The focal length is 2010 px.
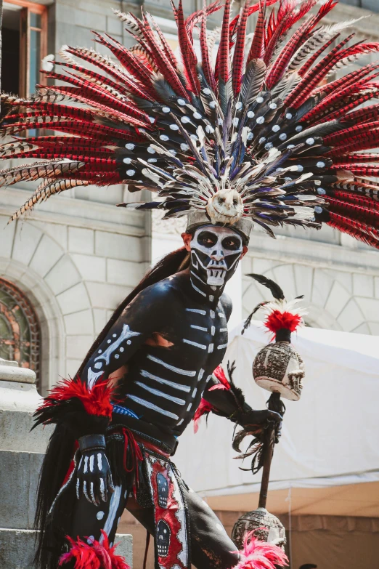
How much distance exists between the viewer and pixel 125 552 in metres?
9.55

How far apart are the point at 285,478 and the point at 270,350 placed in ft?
18.4

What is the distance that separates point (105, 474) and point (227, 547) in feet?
2.85

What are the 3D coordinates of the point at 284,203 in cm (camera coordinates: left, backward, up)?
(-41, -877, 35)

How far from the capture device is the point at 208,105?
9.08m

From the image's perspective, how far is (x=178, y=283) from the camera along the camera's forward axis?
8.65 metres

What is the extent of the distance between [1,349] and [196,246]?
18406 mm

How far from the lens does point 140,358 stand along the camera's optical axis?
854 centimetres

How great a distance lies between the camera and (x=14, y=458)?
9646 mm

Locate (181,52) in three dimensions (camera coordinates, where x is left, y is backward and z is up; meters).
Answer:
(0.04, -9.47, 1.09)

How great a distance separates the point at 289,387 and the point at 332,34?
1719 mm

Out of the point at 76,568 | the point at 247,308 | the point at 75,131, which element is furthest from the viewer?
the point at 247,308

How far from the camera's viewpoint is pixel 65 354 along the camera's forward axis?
27.7 meters

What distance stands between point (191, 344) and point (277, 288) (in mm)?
2014

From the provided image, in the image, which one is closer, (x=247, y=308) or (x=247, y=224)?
(x=247, y=224)

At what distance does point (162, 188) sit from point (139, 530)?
14453 millimetres

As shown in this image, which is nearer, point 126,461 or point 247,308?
point 126,461

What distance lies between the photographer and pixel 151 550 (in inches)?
719

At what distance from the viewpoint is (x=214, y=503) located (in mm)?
16388

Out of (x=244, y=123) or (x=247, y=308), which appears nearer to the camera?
(x=244, y=123)

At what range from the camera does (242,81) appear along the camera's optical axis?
30.6 ft

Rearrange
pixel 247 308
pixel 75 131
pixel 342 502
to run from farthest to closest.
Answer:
1. pixel 247 308
2. pixel 342 502
3. pixel 75 131

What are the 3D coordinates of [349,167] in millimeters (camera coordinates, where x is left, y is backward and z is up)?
(-740, -9293, 540)
